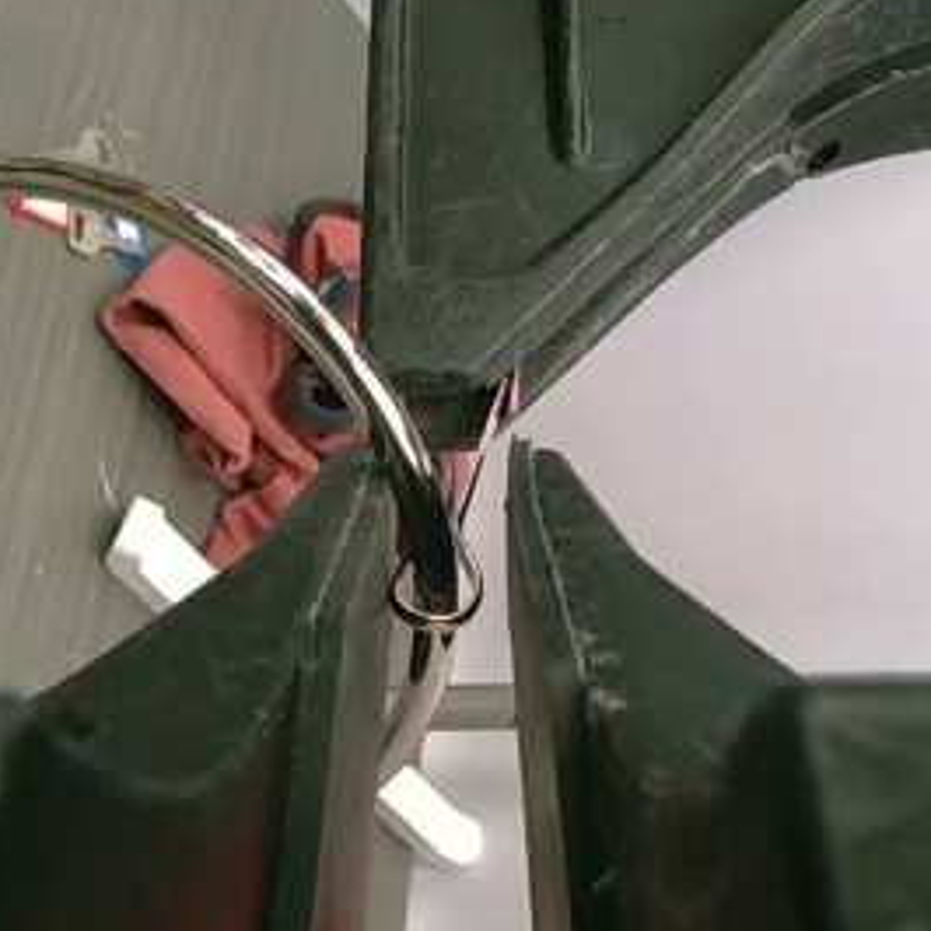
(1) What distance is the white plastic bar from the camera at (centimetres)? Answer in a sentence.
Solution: I'd estimate 64.0 centimeters.
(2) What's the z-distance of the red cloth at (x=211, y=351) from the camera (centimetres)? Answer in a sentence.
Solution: I'd say 69.7 centimeters.
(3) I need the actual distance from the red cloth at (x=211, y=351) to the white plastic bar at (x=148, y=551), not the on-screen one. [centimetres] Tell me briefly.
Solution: approx 10.9 centimeters
